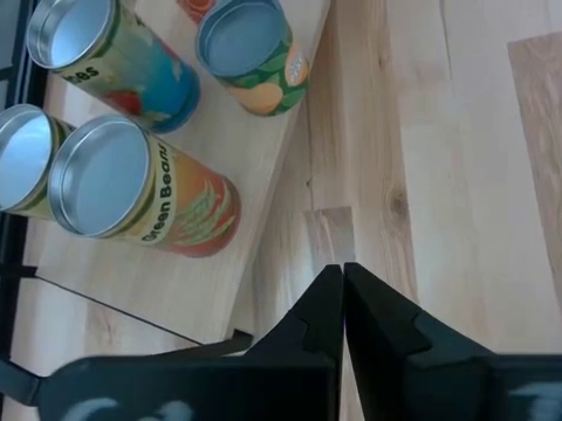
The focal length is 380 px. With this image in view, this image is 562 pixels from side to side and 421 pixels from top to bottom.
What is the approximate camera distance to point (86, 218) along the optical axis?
0.673 feet

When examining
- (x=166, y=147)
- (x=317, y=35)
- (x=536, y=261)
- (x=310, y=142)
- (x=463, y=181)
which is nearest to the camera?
(x=166, y=147)

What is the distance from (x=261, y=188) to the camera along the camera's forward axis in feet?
0.915

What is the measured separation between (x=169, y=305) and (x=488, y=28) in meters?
0.327

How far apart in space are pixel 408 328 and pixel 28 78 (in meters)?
0.525

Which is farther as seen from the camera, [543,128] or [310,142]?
[310,142]

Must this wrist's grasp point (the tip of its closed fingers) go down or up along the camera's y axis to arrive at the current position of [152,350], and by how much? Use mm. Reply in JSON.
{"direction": "down", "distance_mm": 101}

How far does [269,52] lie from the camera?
23.8cm

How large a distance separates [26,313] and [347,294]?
0.422m

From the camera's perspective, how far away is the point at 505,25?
0.935 ft

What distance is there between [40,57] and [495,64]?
0.321 m

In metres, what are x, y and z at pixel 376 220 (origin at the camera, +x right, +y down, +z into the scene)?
(0.074, 0.008, 0.288)

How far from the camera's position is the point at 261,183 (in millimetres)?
280

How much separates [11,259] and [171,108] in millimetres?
256

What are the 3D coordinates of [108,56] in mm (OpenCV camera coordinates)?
(-107, -96, 243)

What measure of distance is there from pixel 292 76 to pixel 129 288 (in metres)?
0.202

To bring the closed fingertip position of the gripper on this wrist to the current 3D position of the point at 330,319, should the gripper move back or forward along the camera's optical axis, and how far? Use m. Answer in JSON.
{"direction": "back", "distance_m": 0.039}

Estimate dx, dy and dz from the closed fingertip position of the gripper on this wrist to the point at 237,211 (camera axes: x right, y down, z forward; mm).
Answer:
(-48, -20, 166)

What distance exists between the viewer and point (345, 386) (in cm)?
27.0

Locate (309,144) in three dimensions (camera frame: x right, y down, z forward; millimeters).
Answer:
(25, -56, 323)

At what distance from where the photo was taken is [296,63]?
261 mm

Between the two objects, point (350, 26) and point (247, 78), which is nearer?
point (247, 78)

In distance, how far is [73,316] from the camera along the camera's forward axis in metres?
0.375

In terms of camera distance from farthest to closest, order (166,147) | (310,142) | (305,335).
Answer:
(310,142) → (166,147) → (305,335)

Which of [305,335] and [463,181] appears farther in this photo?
[463,181]

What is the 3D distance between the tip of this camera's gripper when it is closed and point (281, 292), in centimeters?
20.1

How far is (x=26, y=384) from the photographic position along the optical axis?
144mm
